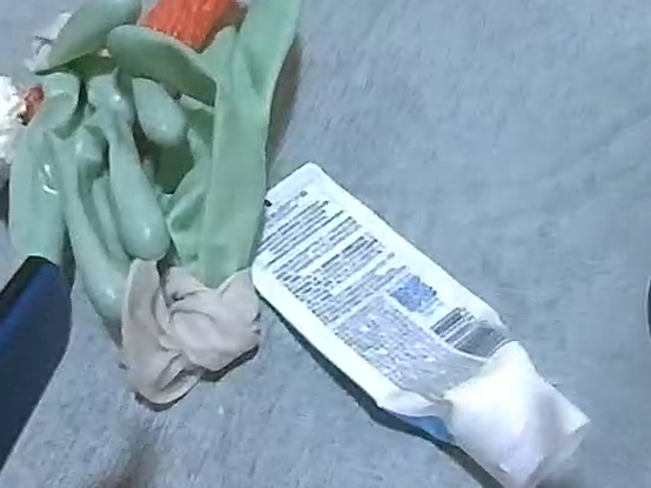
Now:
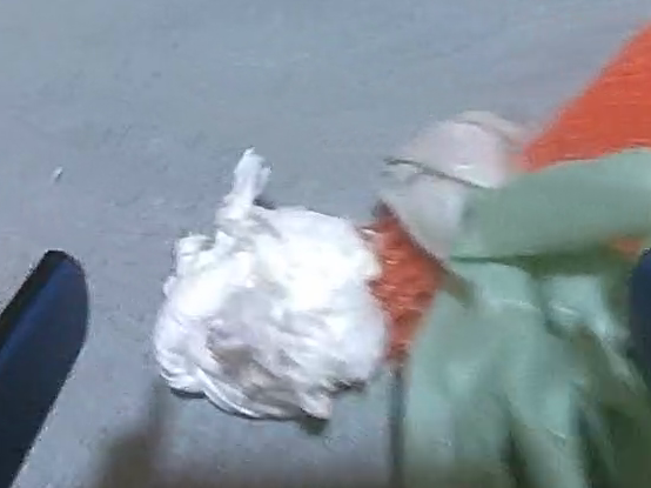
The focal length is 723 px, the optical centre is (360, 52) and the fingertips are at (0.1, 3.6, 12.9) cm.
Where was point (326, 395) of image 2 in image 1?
out of view
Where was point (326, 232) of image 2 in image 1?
out of view
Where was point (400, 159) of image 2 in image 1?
[37, 40]
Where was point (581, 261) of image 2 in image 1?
[99, 63]
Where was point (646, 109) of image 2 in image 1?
out of view
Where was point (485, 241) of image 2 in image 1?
[54, 62]
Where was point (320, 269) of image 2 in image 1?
out of view
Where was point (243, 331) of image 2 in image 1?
out of view
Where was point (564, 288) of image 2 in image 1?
[95, 82]
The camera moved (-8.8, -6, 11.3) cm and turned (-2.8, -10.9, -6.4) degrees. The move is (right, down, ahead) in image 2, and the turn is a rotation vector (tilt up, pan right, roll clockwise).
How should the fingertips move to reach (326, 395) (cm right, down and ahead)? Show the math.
Match in image 1: out of view, so can't triangulate
Depth ≈ 16.0 cm
Right of the camera ≈ -0.8 cm
Down from the camera ≈ 8.3 cm
Offset = (right, down, depth) - fingertips = (-0.8, 8.3, 16.0) - (0.1, 3.6, 12.9) = (-0.9, 4.7, 3.1) cm
Between the fingers? no
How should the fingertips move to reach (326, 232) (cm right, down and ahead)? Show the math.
Match in image 1: out of view, so can't triangulate
Depth ≈ 17.0 cm
Right of the camera = (x - centre x) × depth / focal length = (326 - 360) × 17.0 / 723 = -0.8 cm
Down from the camera = (y - centre y) × depth / focal length = (232 - 52) × 17.0 / 723 = 4.2 cm
Offset = (right, down, depth) - fingertips = (-0.8, 4.2, 17.0) - (0.1, 3.6, 12.9) = (-0.9, 0.6, 4.1) cm
Between the fingers? no
